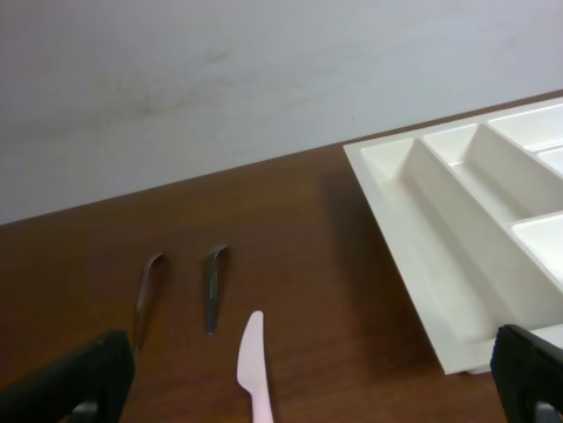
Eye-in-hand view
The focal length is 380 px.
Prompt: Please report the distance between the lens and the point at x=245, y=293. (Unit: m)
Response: 0.369 m

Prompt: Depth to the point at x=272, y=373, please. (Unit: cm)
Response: 28.7 cm

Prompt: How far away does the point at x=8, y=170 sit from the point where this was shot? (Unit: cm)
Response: 59.4 cm

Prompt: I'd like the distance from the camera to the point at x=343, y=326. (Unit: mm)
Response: 307 mm

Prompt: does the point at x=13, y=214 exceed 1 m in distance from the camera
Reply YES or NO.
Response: NO

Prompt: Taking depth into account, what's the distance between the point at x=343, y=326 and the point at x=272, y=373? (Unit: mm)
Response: 66 mm

